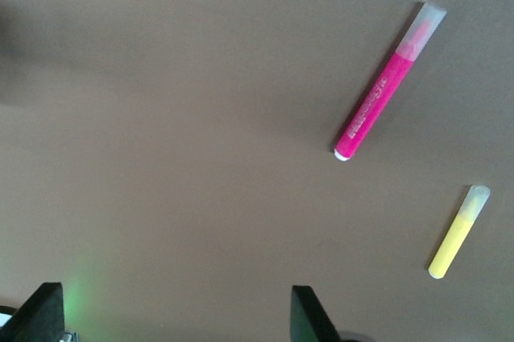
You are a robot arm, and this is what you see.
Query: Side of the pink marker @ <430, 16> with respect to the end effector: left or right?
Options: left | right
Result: right
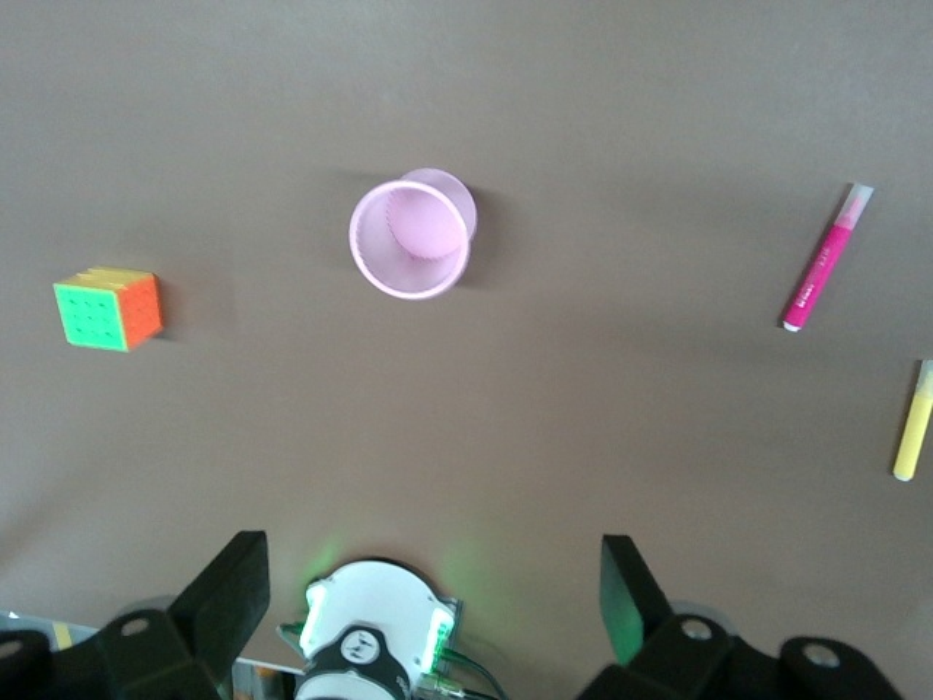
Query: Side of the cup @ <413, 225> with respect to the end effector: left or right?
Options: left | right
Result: left
